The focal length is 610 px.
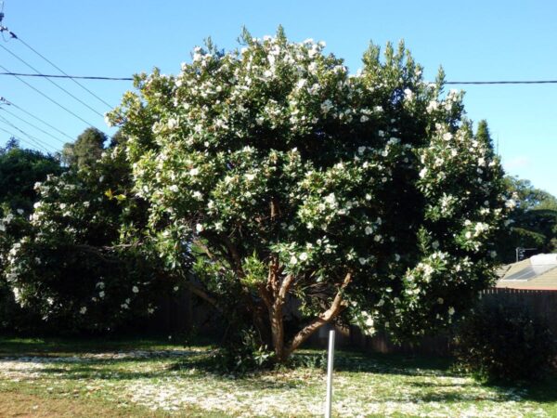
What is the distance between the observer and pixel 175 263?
921cm

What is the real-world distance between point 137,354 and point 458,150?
8806 millimetres

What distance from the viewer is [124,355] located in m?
13.8

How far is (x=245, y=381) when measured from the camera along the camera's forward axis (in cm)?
1041

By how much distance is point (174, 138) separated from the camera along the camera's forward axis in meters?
9.78

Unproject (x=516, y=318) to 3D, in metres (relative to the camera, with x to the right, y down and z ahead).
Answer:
(4.23, 1.94, 10.88)

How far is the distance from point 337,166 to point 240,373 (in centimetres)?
459

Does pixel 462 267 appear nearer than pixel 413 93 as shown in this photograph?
Yes

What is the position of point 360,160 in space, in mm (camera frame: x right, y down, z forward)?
(1207, -716, 9000)

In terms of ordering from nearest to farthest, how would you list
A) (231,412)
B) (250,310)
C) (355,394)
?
(231,412) → (355,394) → (250,310)

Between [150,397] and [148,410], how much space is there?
0.84 metres

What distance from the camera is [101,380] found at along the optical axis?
1020 centimetres

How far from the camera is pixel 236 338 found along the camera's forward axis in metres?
11.7

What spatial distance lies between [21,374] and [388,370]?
6.90m

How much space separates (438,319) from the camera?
28.9ft

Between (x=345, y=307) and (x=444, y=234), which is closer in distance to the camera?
(x=444, y=234)

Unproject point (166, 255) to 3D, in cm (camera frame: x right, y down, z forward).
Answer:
(-170, 71, 932)

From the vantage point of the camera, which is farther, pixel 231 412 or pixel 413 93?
pixel 413 93

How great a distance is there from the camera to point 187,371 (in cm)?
1128

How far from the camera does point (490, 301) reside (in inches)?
464

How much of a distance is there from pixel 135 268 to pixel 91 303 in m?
1.14

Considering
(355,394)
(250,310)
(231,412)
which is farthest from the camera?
(250,310)

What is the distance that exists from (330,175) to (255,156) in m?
1.30
